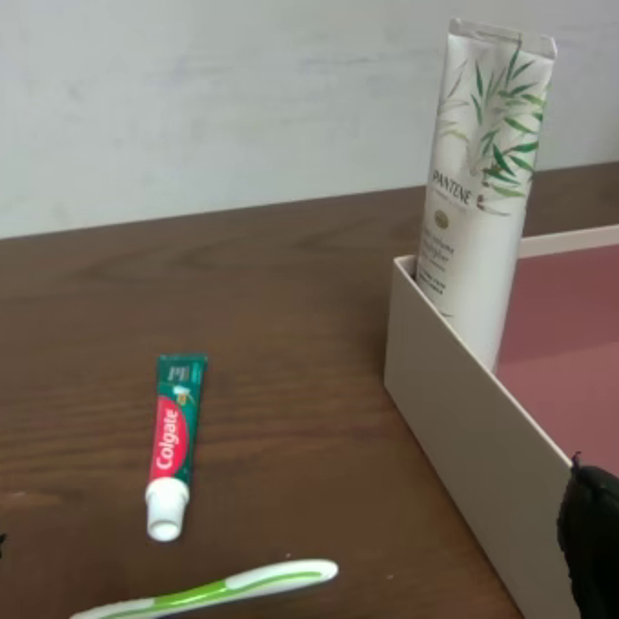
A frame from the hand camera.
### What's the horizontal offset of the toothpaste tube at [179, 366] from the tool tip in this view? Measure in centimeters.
5.8 cm to the left

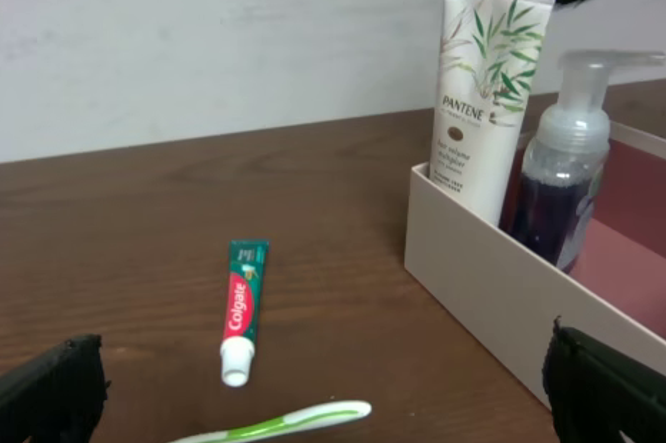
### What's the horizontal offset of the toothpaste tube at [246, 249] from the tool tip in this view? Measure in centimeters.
5.7 cm to the left

